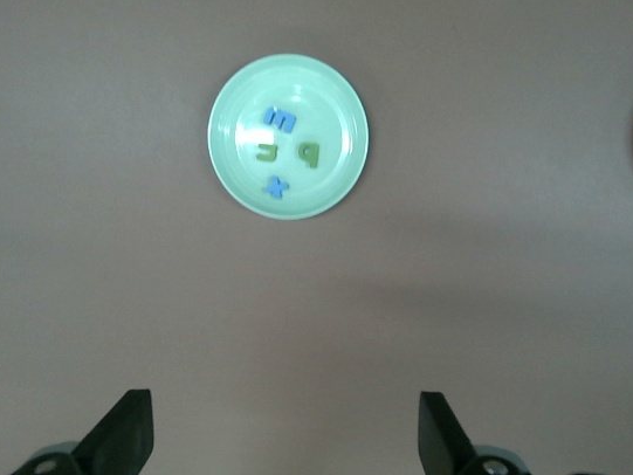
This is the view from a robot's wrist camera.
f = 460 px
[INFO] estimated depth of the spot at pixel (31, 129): 0.588 metres.
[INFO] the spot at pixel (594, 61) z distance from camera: 0.581 metres.
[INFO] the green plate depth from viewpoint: 0.569 metres.
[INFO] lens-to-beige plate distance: No beige plate in this image.
